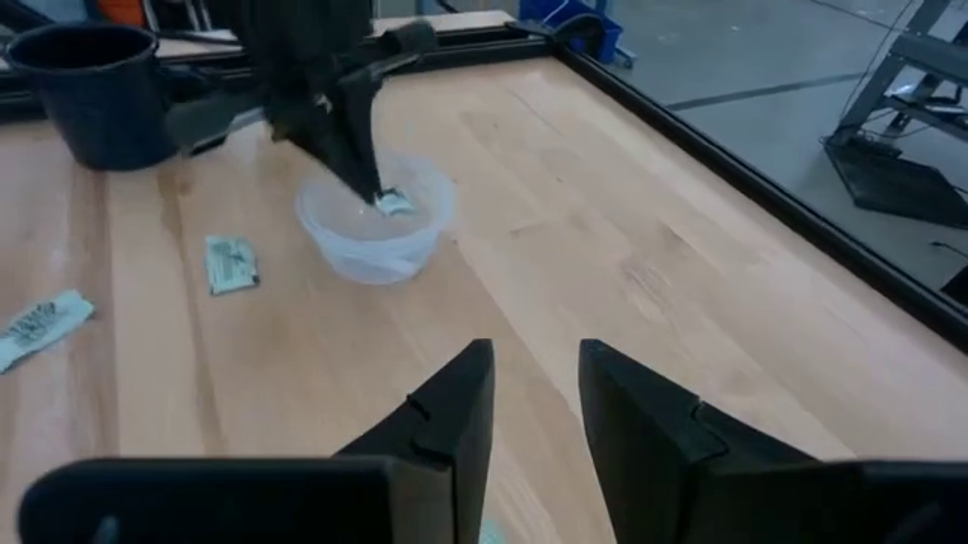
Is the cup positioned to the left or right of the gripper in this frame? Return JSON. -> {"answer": "left"}
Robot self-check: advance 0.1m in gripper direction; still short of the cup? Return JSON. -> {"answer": true}
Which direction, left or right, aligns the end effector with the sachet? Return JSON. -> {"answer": "left"}
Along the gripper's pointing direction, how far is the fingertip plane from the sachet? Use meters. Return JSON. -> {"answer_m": 0.277}
